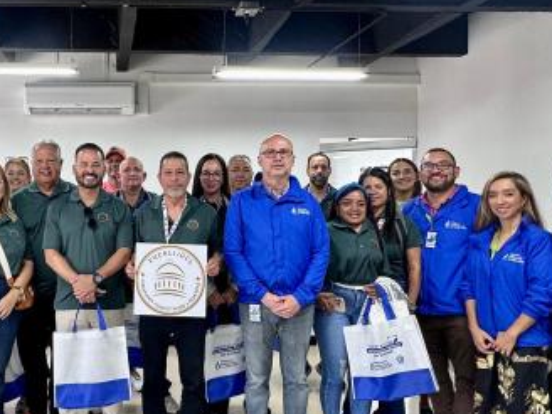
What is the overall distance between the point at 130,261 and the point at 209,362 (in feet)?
2.56

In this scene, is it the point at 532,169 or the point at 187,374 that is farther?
the point at 532,169

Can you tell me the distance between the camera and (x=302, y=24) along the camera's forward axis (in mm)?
6566

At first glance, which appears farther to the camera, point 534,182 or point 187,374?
point 534,182

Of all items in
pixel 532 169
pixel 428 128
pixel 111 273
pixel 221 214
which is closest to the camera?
pixel 111 273

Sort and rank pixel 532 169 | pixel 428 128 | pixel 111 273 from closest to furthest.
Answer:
pixel 111 273 → pixel 532 169 → pixel 428 128

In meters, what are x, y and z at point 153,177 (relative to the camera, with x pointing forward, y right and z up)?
(7.33, -1.60, 0.37)

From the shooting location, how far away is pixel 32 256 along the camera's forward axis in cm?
328

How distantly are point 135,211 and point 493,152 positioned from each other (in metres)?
4.31

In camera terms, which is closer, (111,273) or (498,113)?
(111,273)

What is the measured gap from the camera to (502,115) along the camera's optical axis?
6424 mm

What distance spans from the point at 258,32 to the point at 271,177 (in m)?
3.16

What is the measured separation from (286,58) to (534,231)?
16.6 ft

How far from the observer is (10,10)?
547 cm

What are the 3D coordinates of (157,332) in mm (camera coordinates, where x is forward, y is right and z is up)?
(3142, -668, -699)

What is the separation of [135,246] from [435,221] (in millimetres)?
1877

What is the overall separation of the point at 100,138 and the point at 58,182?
11.8 ft

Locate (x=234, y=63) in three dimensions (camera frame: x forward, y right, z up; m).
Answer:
(6.99, -0.55, 1.69)

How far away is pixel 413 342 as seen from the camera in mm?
3427

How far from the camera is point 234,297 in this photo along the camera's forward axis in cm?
355

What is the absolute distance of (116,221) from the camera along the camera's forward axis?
3.21 meters

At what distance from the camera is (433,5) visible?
5.25 meters

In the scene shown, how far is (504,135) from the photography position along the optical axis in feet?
20.9
